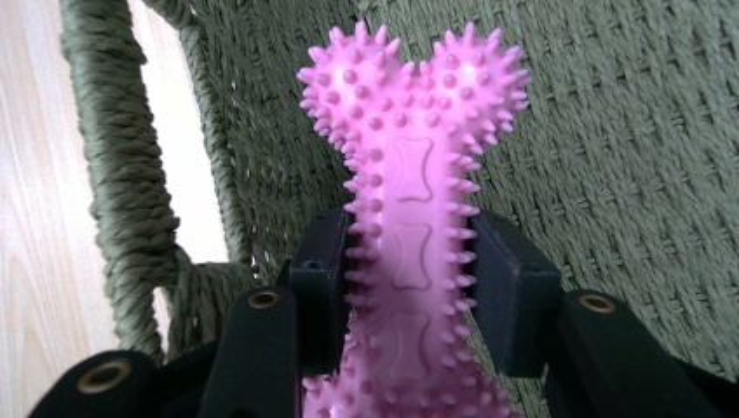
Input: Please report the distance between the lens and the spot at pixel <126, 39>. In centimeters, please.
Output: 8.7 centimeters
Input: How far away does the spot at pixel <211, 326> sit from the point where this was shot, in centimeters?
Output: 7.6 centimeters
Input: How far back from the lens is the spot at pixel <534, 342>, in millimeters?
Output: 70 millimeters
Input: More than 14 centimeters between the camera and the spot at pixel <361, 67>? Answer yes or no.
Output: No
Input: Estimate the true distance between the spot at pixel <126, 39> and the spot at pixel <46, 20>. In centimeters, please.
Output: 21.6 centimeters
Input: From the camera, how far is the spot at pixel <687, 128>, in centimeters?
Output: 16.2 centimeters
